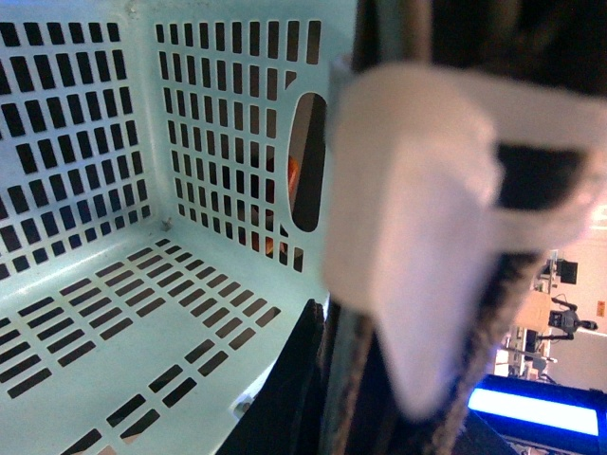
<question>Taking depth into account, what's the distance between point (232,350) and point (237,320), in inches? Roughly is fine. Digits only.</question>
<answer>1</answer>
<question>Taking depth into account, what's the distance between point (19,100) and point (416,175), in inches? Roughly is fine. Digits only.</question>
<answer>12</answer>
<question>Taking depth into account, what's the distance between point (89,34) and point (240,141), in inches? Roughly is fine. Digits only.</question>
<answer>5</answer>
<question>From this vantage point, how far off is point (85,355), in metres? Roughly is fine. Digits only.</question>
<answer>0.27</answer>
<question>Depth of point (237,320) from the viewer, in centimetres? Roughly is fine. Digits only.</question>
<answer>31</answer>
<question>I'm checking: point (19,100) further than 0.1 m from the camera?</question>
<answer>yes</answer>
